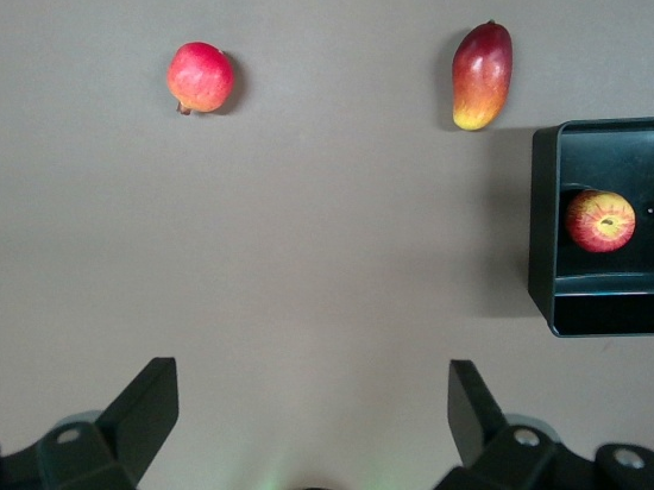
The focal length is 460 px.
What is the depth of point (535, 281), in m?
0.577
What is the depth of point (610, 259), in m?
0.607
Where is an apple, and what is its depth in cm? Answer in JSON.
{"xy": [601, 219], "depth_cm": 52.7}
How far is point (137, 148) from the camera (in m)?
0.612
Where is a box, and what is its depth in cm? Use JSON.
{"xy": [642, 288], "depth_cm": 61.0}
